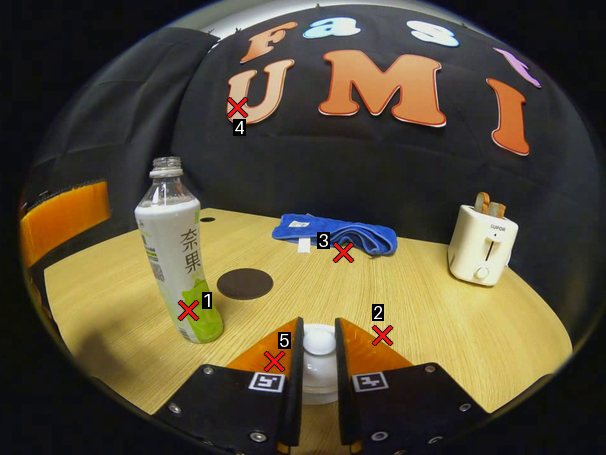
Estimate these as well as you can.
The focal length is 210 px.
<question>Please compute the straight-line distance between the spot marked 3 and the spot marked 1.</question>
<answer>0.399 metres.</answer>
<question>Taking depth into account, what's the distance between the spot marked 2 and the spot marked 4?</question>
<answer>0.879 metres.</answer>
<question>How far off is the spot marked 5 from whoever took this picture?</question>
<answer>0.084 metres.</answer>
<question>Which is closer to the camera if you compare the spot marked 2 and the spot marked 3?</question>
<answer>The spot marked 2.</answer>
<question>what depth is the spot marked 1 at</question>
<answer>0.169 metres.</answer>
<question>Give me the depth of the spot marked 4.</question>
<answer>0.643 metres.</answer>
